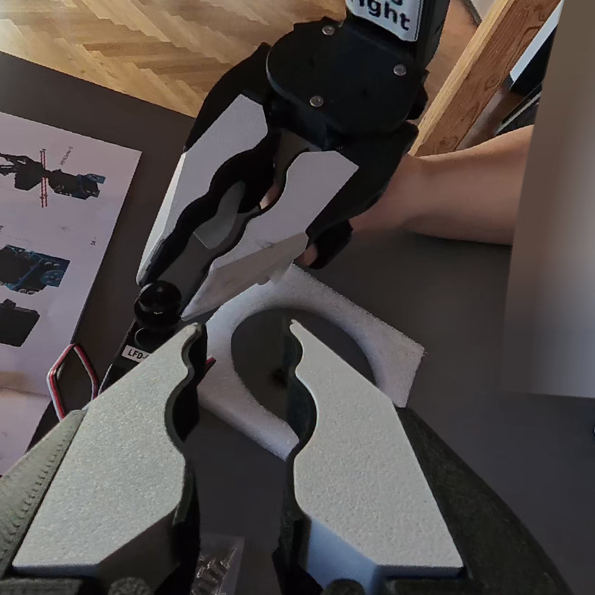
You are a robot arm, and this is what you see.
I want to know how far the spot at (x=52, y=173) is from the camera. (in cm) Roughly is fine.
28 cm

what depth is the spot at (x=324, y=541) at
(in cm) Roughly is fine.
6 cm

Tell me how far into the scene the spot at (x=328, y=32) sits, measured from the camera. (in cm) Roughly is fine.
23 cm

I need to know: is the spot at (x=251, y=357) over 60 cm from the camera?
no

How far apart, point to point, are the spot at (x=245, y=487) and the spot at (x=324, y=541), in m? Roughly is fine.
0.14 m

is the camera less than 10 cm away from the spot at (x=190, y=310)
no

